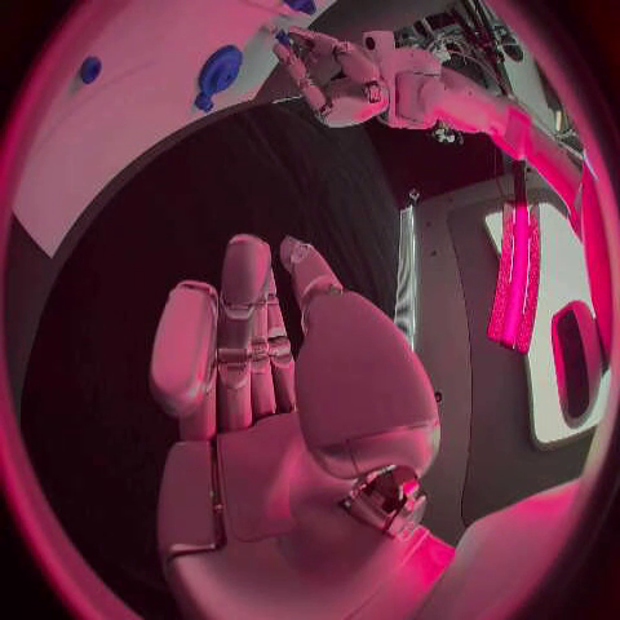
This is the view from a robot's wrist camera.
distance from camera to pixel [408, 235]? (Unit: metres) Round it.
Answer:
about 2.1 meters
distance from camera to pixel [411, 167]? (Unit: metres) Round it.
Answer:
about 1.9 meters
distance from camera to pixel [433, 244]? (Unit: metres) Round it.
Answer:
about 1.7 meters
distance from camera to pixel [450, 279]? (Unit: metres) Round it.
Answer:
about 1.4 meters
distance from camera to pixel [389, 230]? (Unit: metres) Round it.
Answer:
about 1.8 meters
